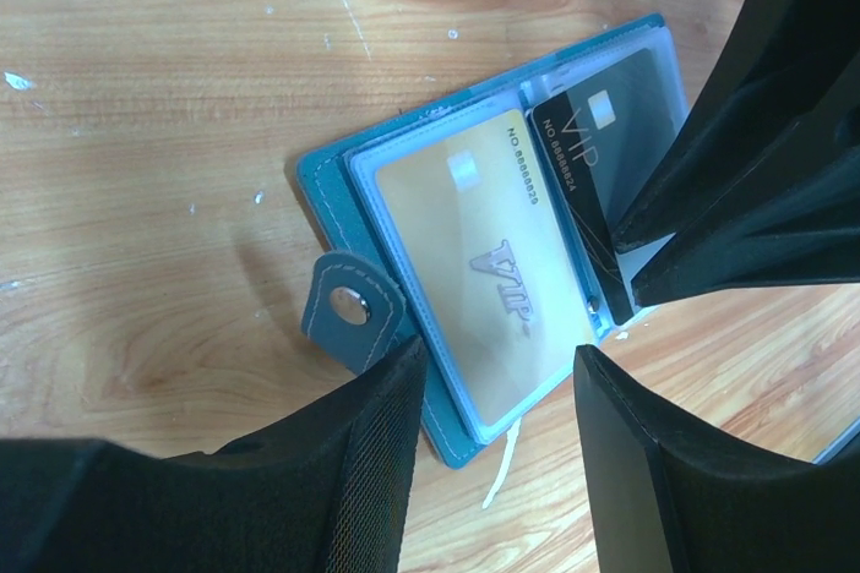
Which horizontal direction in the frame leads the gold card at (x=464, y=189) to the black card at (x=602, y=125)?
A: right
B: left
A
The gold card at (x=464, y=189) doesn't move, so does the small white scrap at (x=21, y=85) have to travel farther from the camera or closer to the camera to get to it?
A: closer
B: farther
B
Will moving the gripper forward by 1.3 inches undershoot the black card at (x=602, y=125) at the fingertips?
A: No
B: Yes
B
If the thin white scrap at (x=516, y=427) stays put, does the small white scrap at (x=21, y=85) need a nudge closer to the camera or farther from the camera to meet it?
A: closer
B: farther
B
Is the small white scrap at (x=21, y=85) positioned to the right of the end effector?
A: No
B: Yes
A
Which vertical direction in the frame gets the gold card at (x=464, y=189) over to the small white scrap at (x=21, y=85)?
A: up
B: down
A
Which way across the photo must the small white scrap at (x=21, y=85) be dragged so that it reaches the thin white scrap at (x=516, y=427)? Pick right or left.
A: right
B: left
A
